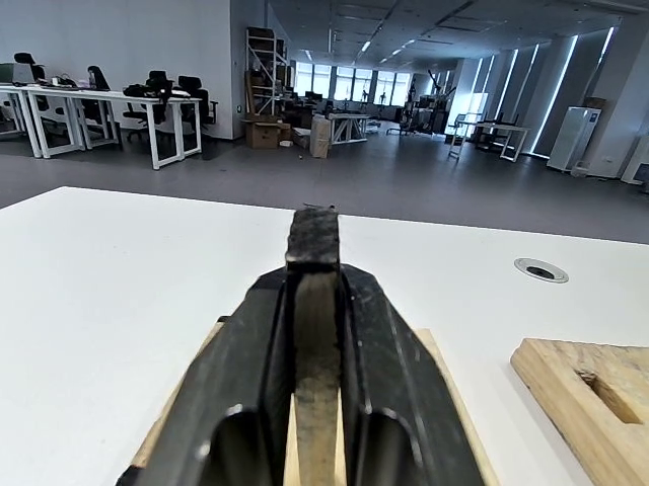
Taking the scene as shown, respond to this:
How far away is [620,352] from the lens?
0.658 ft

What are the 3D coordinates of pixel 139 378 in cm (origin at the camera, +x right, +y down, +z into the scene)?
(-11.3, 7.2, 18.7)

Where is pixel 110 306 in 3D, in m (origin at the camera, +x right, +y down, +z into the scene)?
(-0.166, 0.036, 0.238)

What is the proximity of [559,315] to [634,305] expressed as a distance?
10.3cm

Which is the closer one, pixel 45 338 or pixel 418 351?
pixel 418 351

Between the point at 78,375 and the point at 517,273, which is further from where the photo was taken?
the point at 517,273

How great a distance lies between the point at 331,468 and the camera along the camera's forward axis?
9.8 centimetres

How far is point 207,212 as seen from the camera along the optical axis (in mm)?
408

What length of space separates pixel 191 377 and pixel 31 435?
0.170 m

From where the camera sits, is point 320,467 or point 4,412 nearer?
point 320,467

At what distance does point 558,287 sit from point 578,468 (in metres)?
0.217

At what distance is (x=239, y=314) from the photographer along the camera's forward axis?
0.221 ft

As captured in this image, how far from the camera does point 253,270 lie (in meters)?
0.298

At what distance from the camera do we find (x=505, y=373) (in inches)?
8.43

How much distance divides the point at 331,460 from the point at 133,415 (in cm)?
12.9

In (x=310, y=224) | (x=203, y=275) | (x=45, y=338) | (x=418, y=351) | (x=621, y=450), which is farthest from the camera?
(x=203, y=275)

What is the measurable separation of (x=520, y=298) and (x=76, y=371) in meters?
0.364

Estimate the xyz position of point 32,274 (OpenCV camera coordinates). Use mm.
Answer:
(-251, 13, 262)

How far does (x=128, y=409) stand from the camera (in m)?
0.170

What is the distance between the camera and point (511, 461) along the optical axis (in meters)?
0.161

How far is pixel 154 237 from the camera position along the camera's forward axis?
339mm

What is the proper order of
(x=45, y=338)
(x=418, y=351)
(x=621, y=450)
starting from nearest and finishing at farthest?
(x=418, y=351), (x=621, y=450), (x=45, y=338)

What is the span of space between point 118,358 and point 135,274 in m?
0.101
